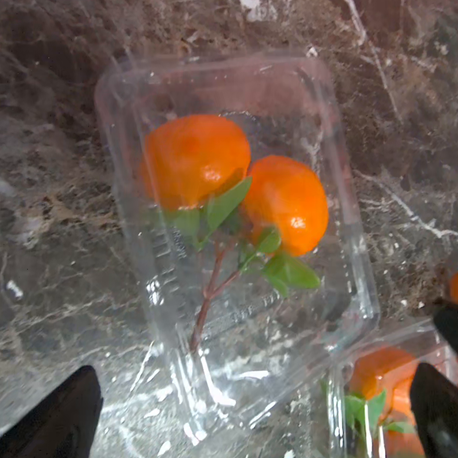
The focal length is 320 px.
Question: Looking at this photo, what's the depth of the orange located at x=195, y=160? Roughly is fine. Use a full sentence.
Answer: Relative to the camera, the orange located at x=195, y=160 sits at a depth of 6 inches.

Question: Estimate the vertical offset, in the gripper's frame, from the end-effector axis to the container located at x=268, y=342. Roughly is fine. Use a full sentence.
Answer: For the arm to point straight at the container located at x=268, y=342, its up/down shift in gripper coordinates is 4 inches down.

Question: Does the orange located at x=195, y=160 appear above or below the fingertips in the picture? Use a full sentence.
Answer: The orange located at x=195, y=160 appears above the fingertips in the picture.

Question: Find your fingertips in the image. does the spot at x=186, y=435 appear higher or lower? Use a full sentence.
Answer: In the image, the spot at x=186, y=435 appears lower than the fingertips.

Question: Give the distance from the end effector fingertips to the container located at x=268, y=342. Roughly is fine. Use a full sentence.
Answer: Measured from the fingertips, the container located at x=268, y=342 is 6 inches away.

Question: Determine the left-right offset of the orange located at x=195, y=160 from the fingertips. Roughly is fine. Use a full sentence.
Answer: With respect to the gripper tips, the lateral displacement of the orange located at x=195, y=160 is 1 inch left.

